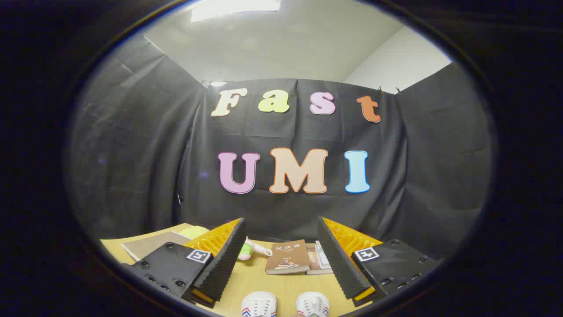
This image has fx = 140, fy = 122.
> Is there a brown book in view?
yes
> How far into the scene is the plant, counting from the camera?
I don't see a plant.
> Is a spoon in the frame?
no
